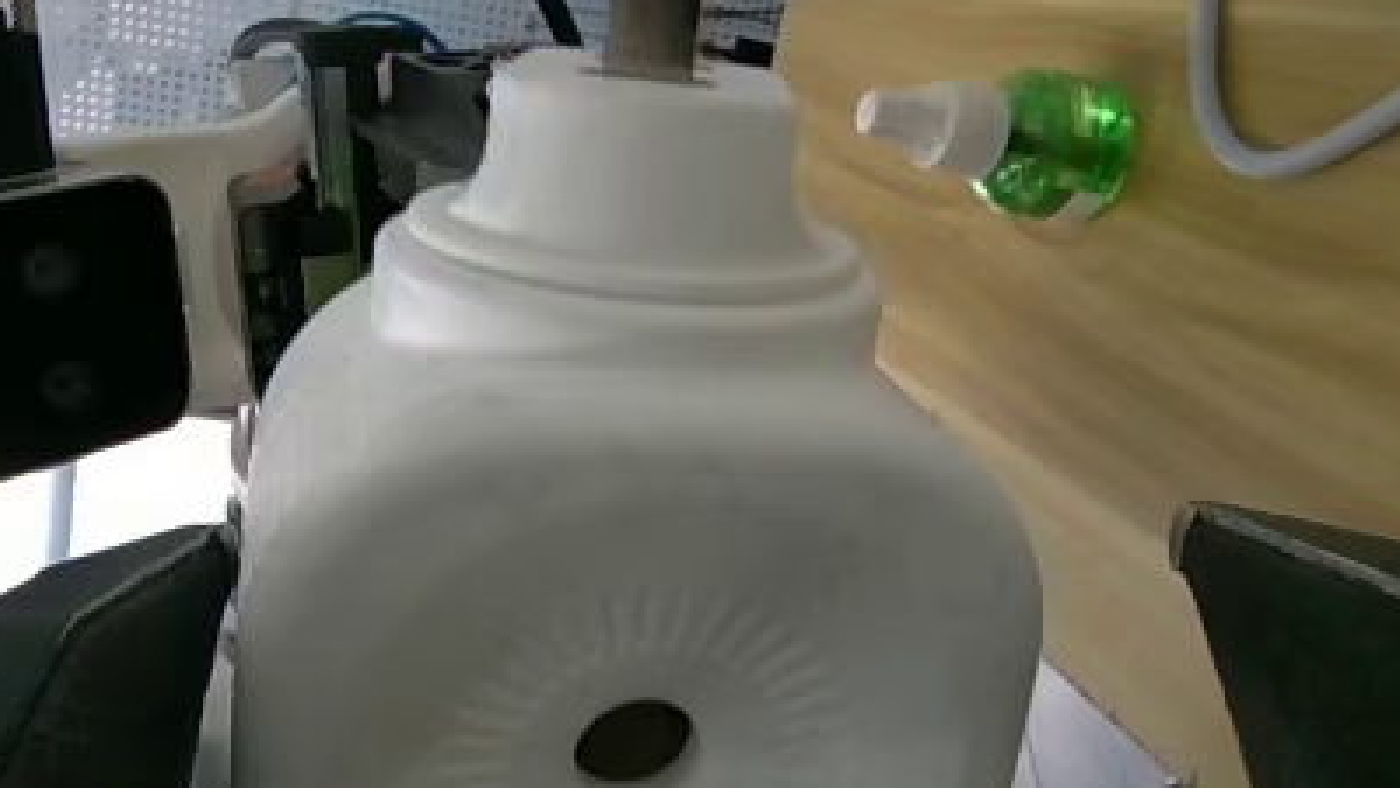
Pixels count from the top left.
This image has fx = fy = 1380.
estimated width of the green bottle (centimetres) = 3.5
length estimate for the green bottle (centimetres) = 6.6
